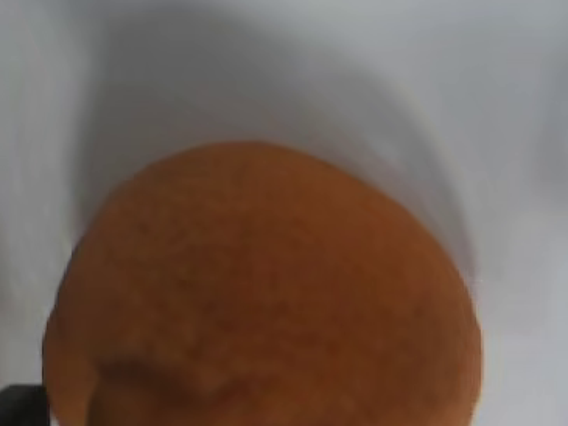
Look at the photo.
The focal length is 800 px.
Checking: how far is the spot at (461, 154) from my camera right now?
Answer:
150 millimeters.
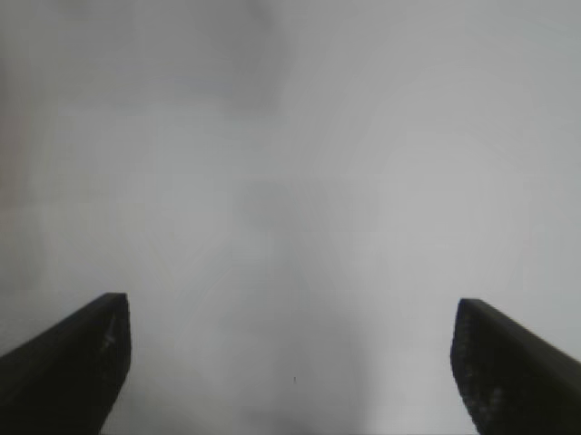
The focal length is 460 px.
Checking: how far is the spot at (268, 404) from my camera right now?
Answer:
323 millimeters.
